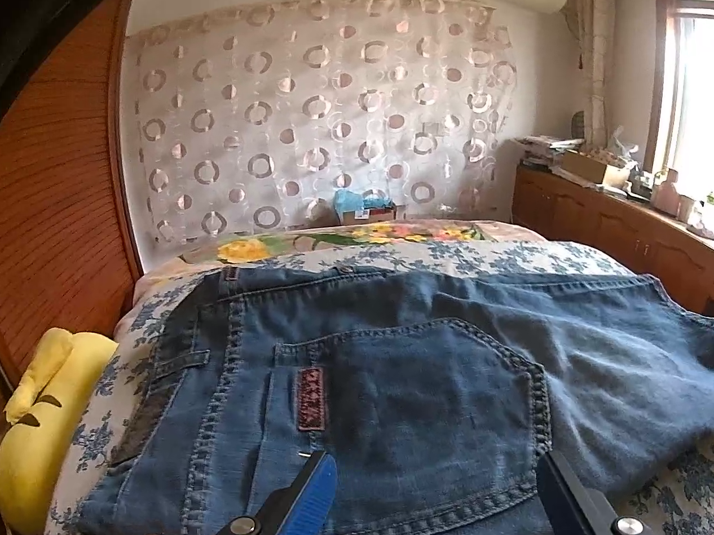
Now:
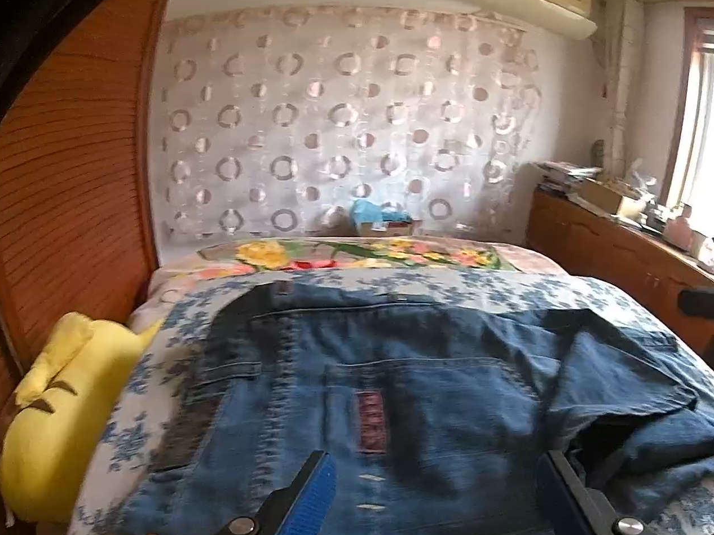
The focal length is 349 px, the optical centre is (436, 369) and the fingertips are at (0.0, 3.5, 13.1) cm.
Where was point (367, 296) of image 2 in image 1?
[313, 273]
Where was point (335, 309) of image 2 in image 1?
[280, 289]
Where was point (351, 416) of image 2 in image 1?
[291, 395]
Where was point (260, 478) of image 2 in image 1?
[195, 462]
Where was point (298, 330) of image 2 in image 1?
[245, 314]
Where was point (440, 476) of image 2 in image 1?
[380, 450]
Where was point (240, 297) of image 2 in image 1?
[194, 289]
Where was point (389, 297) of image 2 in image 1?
[337, 271]
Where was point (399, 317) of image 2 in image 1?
[345, 289]
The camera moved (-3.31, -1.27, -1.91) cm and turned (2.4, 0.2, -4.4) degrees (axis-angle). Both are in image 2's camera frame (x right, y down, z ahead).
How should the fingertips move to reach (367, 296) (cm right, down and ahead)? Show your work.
In image 1: (313, 273)
Lens distortion: too large to triangulate
Depth by eye ≈ 27.2 cm
Right of the camera ≈ -5.6 cm
Down from the camera ≈ -5.9 cm
From the fingertips = (right, down, depth) - fingertips = (-5.6, -5.9, 27.2) - (0.0, 3.5, 13.1) = (-5.6, -9.4, 14.1) cm
Is that point where the fingertips would close? no
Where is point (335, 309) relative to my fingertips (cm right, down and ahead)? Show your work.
In image 1: (280, 289)
Lens distortion: too large to triangulate
Depth by eye ≈ 26.0 cm
Right of the camera ≈ -7.9 cm
Down from the camera ≈ -4.7 cm
From the fingertips = (right, down, depth) - fingertips = (-7.9, -4.7, 26.0) - (0.0, 3.5, 13.1) = (-7.9, -8.2, 12.9) cm
Is that point where the fingertips would close? no
